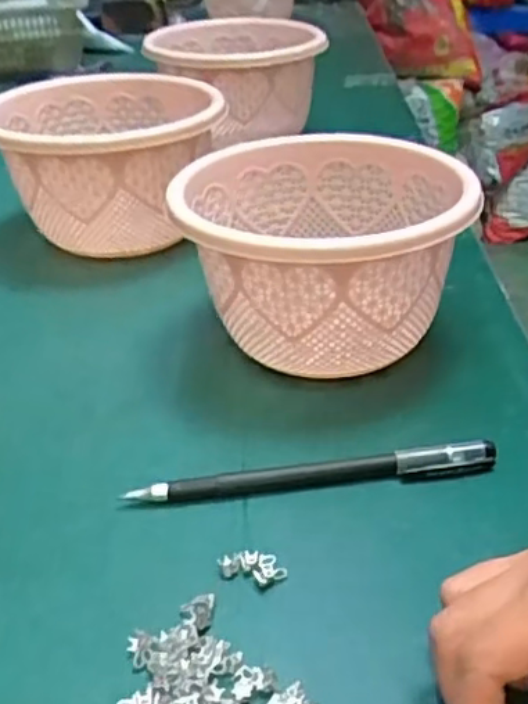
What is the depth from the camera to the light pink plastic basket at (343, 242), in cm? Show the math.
Opposite edges: (165, 198), (484, 198)
Actual size across the line of sight ≈ 16.3 cm
Apparent size = 484 - 165 = 319 px
Focal length ≈ 810 px
Distance = focal length × actual size / apparent size = 810 × 16.3 / 319 = 41.4 cm
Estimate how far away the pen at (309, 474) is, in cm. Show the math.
Opposite edges: (125, 501), (495, 454)
Actual size across the line of sight ≈ 15.7 cm
Apparent size = √((495 - 125)² + (501 - 454)²) = 373 px
Distance = focal length × actual size / apparent size = 810 × 15.7 / 373 = 34.1 cm
